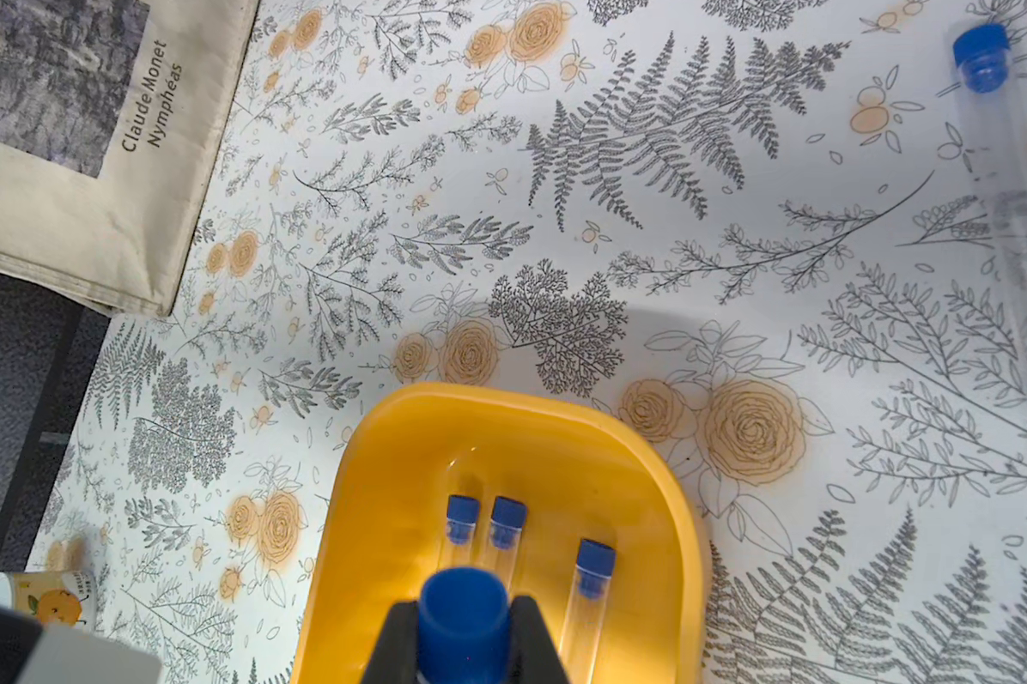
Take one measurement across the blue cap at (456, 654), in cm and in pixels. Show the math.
Real span ≈ 1.3 cm
Edge pixels: (417, 654), (509, 654)
Apparent span = 509 − 417 = 92 px
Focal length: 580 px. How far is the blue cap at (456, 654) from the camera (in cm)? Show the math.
Depth = focal length × real span / apparent span = 580 × 1.3 / 92 = 8.2 cm
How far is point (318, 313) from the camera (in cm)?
41.3
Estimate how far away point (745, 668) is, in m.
0.215
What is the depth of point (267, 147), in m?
0.513
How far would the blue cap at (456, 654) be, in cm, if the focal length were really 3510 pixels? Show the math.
Depth = focal length × real span / apparent span = 3510 × 1.3 / 92 = 49.6 cm
